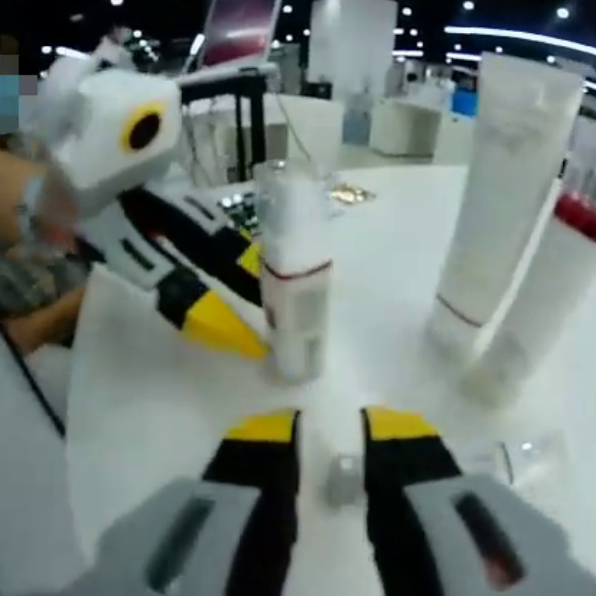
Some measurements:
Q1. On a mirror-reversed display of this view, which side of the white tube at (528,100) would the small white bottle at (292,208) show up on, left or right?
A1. Right.

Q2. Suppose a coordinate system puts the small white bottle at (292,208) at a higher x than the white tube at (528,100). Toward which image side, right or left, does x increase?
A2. Left.

